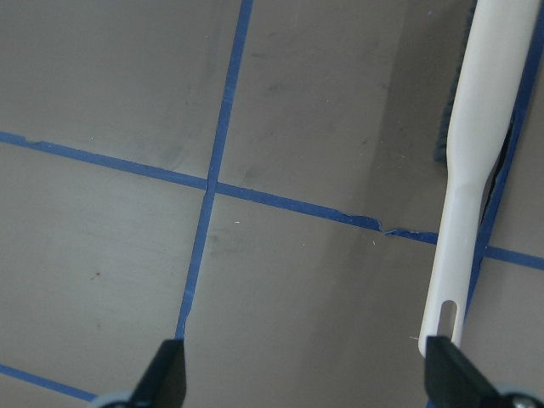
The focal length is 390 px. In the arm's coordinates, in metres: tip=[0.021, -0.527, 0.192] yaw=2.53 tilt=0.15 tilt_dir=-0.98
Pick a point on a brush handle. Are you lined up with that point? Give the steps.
Brush handle: at (503, 23)
Going straight down, the gripper lands at: (319, 261)
Error right in the picture ≈ 0.127 m
Error up in the picture ≈ 0.174 m
Picture right, in the arm's axes = (cos(yaw), sin(yaw)) = (cos(2.53), sin(2.53)) = (-0.819, 0.574)
Picture up, in the arm's axes = (-sin(yaw), cos(yaw)) = (-0.574, -0.819)
Move = error right * picture right + error up * picture up = 0.127 * (-0.819, 0.574) + 0.174 * (-0.574, -0.819) = (-0.204, -0.070) m
Goal = tip + move = (0.021, -0.527) + (-0.204, -0.070) = (-0.183, -0.597) m
Distance to move = sqrt((-0.204)^2 + (-0.070)^2) = 0.216 m
Lined up (within 0.02 m)? 0.216 >= 0.02, so no
